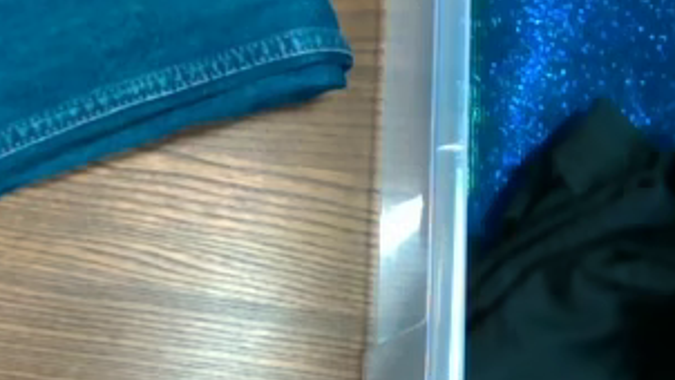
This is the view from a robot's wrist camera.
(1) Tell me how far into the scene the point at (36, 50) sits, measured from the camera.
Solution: About 30.7 centimeters.
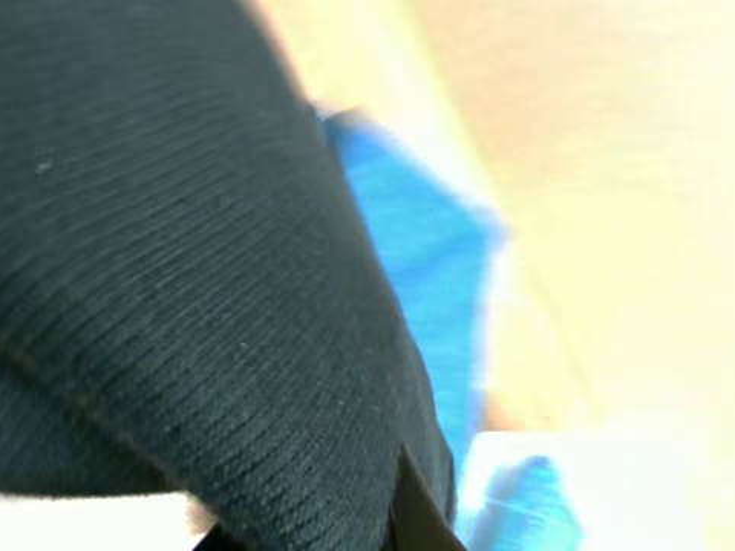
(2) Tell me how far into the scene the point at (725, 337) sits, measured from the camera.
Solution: About 54.4 centimeters.
